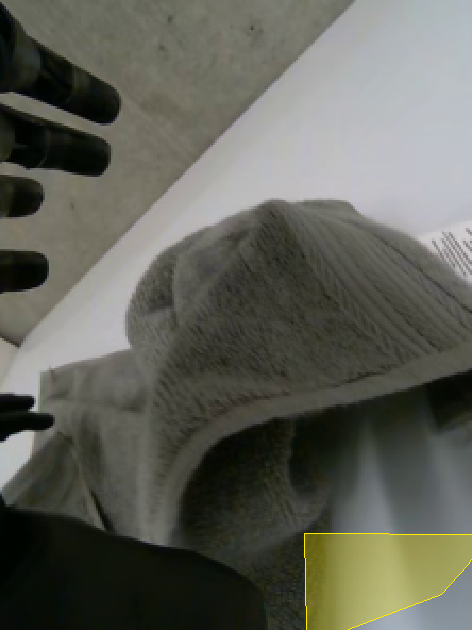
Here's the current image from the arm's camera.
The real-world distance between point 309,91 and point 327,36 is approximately 13.0 cm.
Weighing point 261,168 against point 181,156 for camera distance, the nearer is point 261,168.
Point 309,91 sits 58.7 cm from the camera.
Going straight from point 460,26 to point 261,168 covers 24.2 cm.
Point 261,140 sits 60.7 cm from the camera.
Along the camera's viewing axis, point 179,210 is 69.1 cm out.
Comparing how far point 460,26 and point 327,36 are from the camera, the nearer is point 460,26.
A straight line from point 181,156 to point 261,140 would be 22.0 cm long.
